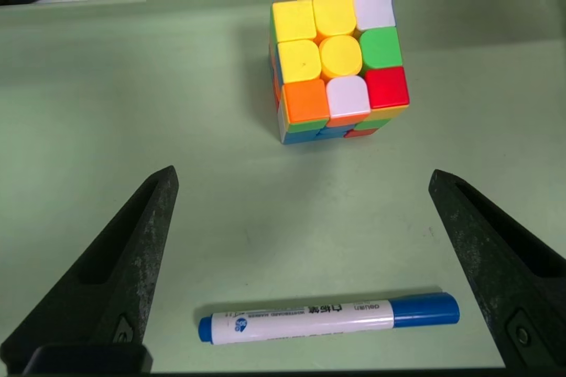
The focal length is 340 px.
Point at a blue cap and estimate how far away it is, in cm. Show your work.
Location: (430, 309)
Edge pixels: (423, 294), (425, 325)
Apparent size = √((425 - 423)² + (325 - 294)²) = 31 px
Physical size ≈ 1.7 cm
Depth = focal length × physical size / apparent size = 340 × 1.7 / 31 = 18.6 cm
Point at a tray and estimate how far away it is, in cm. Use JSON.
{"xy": [102, 92], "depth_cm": 20.0}
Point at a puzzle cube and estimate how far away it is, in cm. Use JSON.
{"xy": [335, 50], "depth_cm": 15.0}
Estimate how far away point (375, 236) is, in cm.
20.3
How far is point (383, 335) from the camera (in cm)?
19.9
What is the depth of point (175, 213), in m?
0.20
